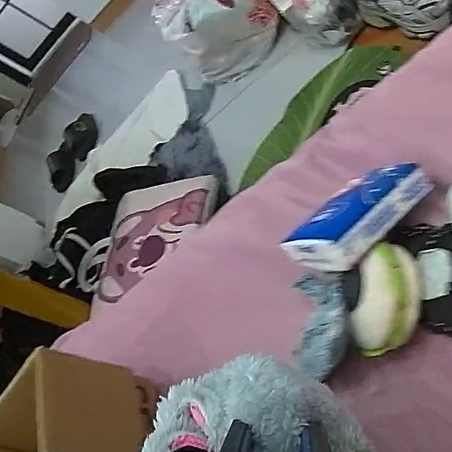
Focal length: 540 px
Question: Which direction of camera yaw, right or left, would bring the green cloth at pixel (364, 64) closer to the middle of the image?
Answer: right

Question: In a selfie-style mirrored version of this photo, is the blue tissue pack on the left side?
Answer: yes

Question: Interpolating halfway from the blue tissue pack toward the grey fluffy toy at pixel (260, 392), is the new point to the right or left of where you started?
Answer: left

Question: If a photographer sorted just the blue tissue pack and the grey fluffy toy into near and far layers, would the blue tissue pack go in the foreground or the background?
Answer: the background

Question: Reading the photo as a north-up map, which of the blue tissue pack or the grey fluffy toy would you reach first when walking in from its northern edge?
Answer: the blue tissue pack

